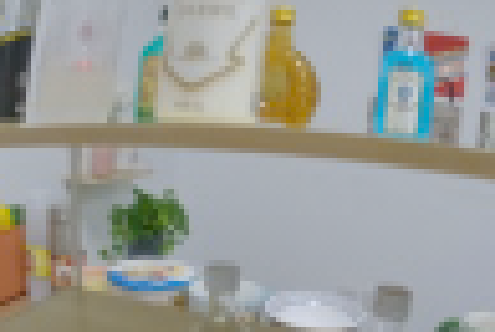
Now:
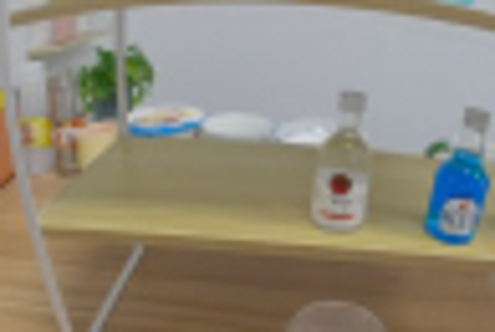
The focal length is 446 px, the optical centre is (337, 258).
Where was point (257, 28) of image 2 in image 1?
[301, 188]
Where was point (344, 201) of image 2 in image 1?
out of view
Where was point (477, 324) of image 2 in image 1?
out of view
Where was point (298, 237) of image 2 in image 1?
out of view
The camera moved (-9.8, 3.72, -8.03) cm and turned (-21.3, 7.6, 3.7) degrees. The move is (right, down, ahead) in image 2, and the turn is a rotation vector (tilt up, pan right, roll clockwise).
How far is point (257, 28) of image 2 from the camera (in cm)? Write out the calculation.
Match in image 1: (301, 188)
Lens distortion: too large to triangulate
Depth by eye ≈ 181.5 cm
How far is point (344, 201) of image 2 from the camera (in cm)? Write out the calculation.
Match in image 1: out of view, so can't triangulate
Depth by eye ≈ 30.5 cm
